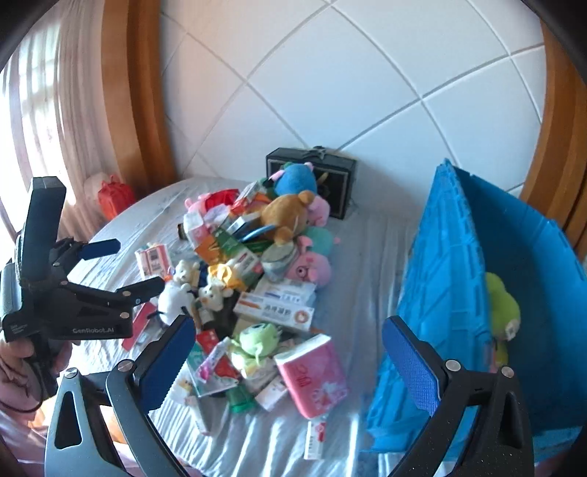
Guess how far point <236, 206> is from the lens.
Options: 24.2 centimeters | 91.8 centimeters | 58.9 centimeters | 37.7 centimeters

58.9 centimeters

Check whether the distance from the camera to point <226, 230> is below 100 centimeters.
Options: Yes | No

Yes

Point <259, 356> is how far from the camera?
Options: 17.3 centimeters | 35.8 centimeters

35.8 centimeters

Quick sanity check: point <171, 239> more than 100 centimeters out from the camera?
Options: No | Yes

No

What depth does the camera see point <294, 224> at?
Options: 52.2 centimeters | 92.2 centimeters

52.2 centimeters

At what distance from the camera does point <112, 362> appear?
Options: 106.3 centimeters | 51.7 centimeters | 36.1 centimeters | 74.2 centimeters

36.1 centimeters

Find the depth of point <369, 345>.
Options: 44.0 centimeters | 95.6 centimeters

44.0 centimeters

